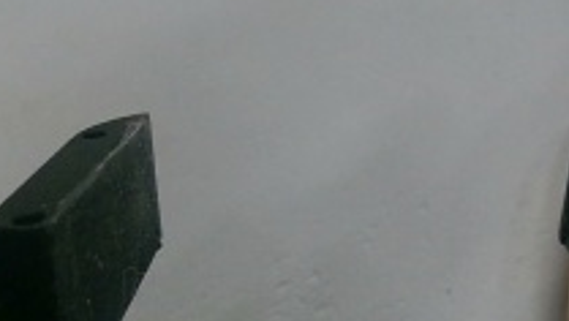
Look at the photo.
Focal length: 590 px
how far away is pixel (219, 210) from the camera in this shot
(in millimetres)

Maybe 167 mm.

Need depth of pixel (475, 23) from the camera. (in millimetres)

I'd estimate 198 mm.

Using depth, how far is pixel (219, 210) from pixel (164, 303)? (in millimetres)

Estimated: 29 mm.

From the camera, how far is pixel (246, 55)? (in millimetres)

Around 190 mm.

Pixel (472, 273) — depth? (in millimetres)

159 mm from the camera.

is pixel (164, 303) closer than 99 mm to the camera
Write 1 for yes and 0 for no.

0

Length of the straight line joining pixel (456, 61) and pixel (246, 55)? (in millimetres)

68 mm or so.

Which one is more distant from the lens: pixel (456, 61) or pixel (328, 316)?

Looks like pixel (456, 61).

